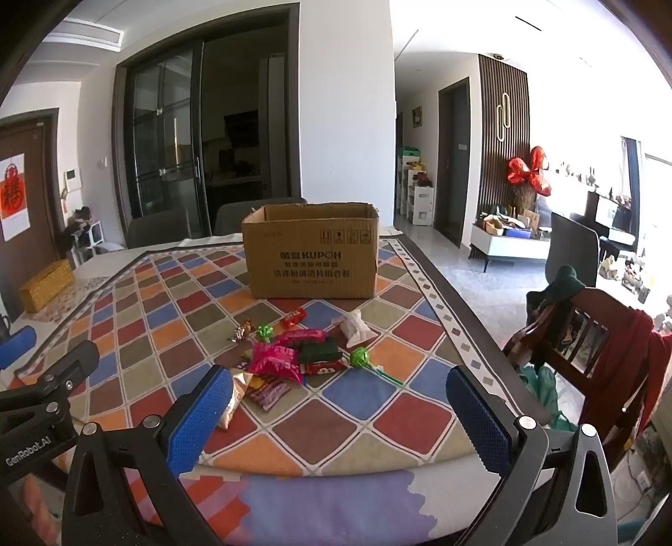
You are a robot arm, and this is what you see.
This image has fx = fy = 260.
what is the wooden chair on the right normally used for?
it's normally used for sitting on.
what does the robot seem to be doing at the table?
probably sorting or packing sweets
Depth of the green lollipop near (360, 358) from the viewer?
About 31.1cm.
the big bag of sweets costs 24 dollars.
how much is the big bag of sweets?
the big bag of sweets costs 24 dollars.
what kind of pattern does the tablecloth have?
multicoloured diamond checks
